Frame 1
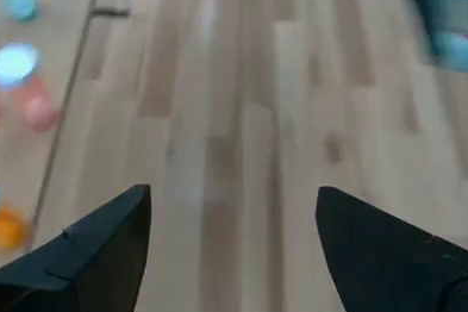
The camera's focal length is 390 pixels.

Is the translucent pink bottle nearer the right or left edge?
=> Left
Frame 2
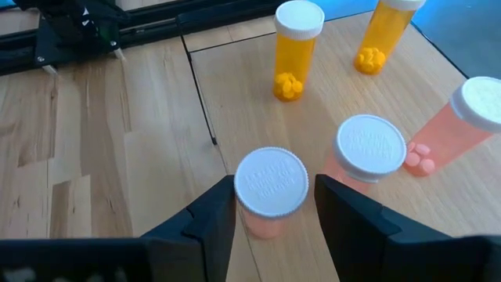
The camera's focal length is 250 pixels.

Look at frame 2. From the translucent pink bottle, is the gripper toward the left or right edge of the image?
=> Left
